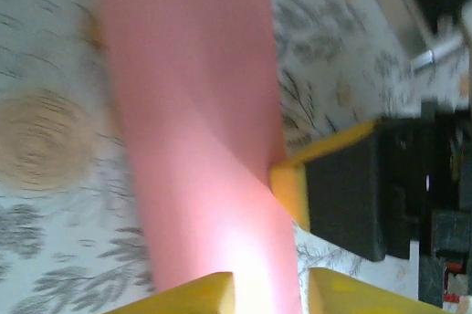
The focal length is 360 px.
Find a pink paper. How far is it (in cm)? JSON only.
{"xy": [191, 46], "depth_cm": 16.7}
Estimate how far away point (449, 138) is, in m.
0.141
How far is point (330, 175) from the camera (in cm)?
15.9
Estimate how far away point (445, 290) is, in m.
0.135
